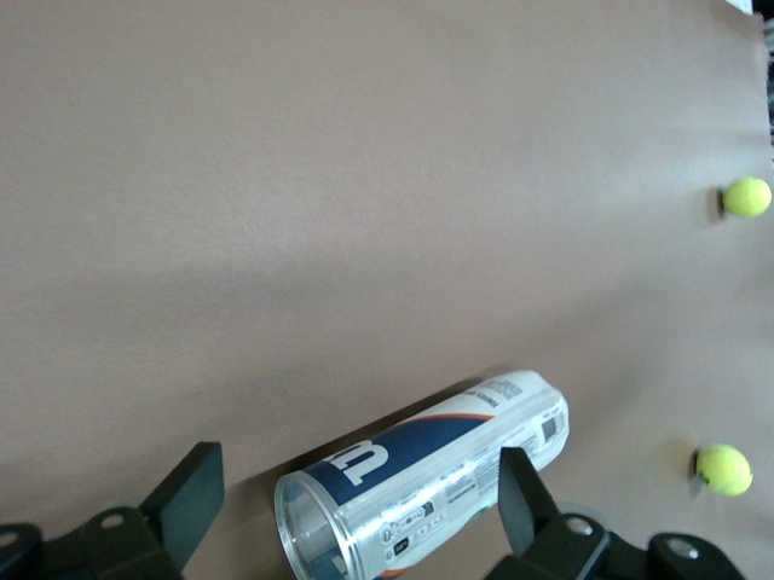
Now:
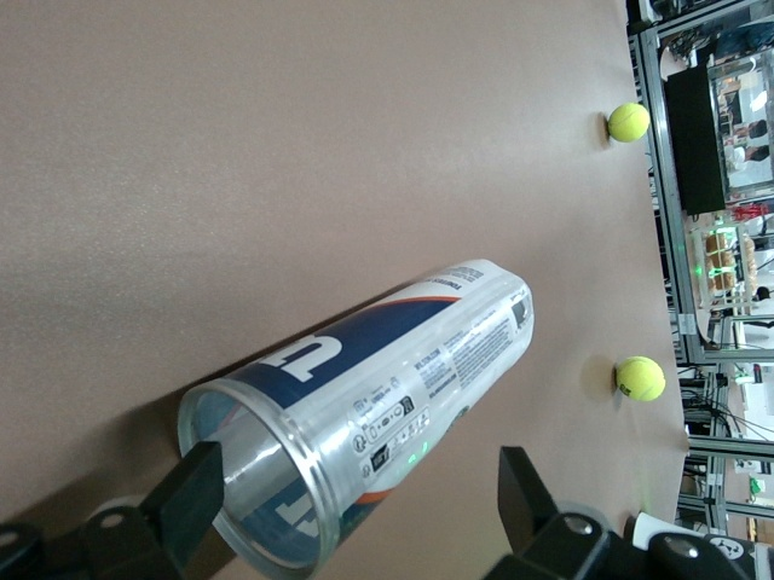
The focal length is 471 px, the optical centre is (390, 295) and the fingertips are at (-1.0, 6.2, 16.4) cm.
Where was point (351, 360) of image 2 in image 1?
[392, 470]
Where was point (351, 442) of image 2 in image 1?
[380, 534]
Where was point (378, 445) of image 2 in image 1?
[400, 538]
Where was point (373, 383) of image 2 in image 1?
[404, 490]
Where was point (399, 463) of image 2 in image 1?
[417, 550]
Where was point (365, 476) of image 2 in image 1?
[388, 558]
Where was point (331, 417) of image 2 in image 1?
[369, 515]
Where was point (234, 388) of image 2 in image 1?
[310, 483]
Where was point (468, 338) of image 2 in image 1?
[492, 454]
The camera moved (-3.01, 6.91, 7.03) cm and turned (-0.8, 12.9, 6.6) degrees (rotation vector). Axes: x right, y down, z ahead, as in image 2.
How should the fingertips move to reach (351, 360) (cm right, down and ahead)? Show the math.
In image 1: (392, 470)
Lens distortion: small
Corrected for the turn = (392, 470) rotated by (0.8, -12.9, -6.6) degrees = (305, 471)
Shift in y = 471 − 360 = 111 px
Pixels from centre = 471 − 295 = 176 px
Depth = (focal length × move down − pixels from centre × move ahead) ÷ shift = (471 × 6.91 − 176 × 7.03) ÷ 111 = (3254.61 − 1237.28) ÷ 111 = 2017.33 ÷ 111 = 18.2 cm
Right of the camera = (x − centre x) × depth ÷ focal length = (351 − 390) × 18.2 ÷ 471 = -1.5 cm
Down from the camera = (y − centre y) × depth ÷ focal length = (360 − 295) × 18.2 ÷ 471 = 2.5 cm
From the fingertips = (right, down, depth) − fingertips = (-1.5, 2.5, 18.2) − (-1.0, 6.2, 16.4) = (-0.5, -3.7, 1.8) cm
Is that point where the fingertips would close? no
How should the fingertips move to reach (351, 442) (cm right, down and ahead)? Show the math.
In image 1: (380, 534)
Lens distortion: small
Corrected for the turn = (380, 534) rotated by (0.8, -12.9, -6.6) degrees = (300, 537)
Shift in y = 537 − 442 = 95 px
Pixels from centre = 537 − 295 = 242 px
Depth = (focal length × move down − pixels from centre × move ahead) ÷ shift = (471 × 6.91 − 242 × 7.03) ÷ 95 = (3254.61 − 1701.26) ÷ 95 = 1553.35 ÷ 95 = 16.4 cm
Right of the camera = (x − centre x) × depth ÷ focal length = (351 − 390) × 16.4 ÷ 471 = -1.4 cm
Down from the camera = (y − centre y) × depth ÷ focal length = (442 − 295) × 16.4 ÷ 471 = 5.1 cm
From the fingertips = (right, down, depth) − fingertips = (-1.4, 5.1, 16.4) − (-1.0, 6.2, 16.4) = (-0.4, -1.1, 0.0) cm
Is that point where the fingertips would close? maybe
